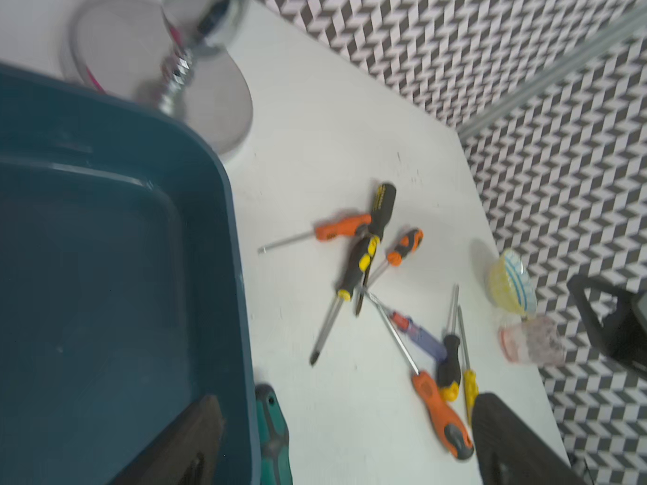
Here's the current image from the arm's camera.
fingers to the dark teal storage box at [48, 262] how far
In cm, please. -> 19.8 cm
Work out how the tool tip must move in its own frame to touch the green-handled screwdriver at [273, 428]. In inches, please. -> Left by 1.5 in, down by 5.2 in and forward by 2.8 in
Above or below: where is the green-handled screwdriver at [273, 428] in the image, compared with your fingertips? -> Below
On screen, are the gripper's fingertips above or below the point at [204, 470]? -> Above
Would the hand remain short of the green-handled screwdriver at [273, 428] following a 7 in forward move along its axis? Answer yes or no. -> No
